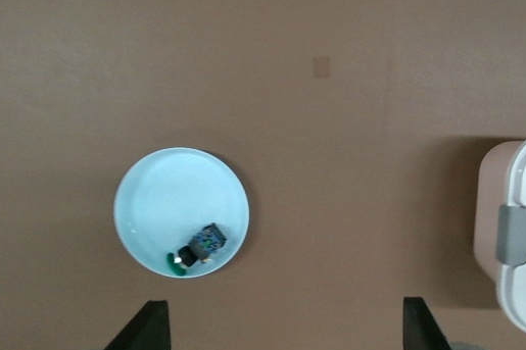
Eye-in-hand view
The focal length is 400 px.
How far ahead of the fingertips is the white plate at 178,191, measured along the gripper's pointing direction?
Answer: about 15.6in
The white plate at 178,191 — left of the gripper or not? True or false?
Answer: true
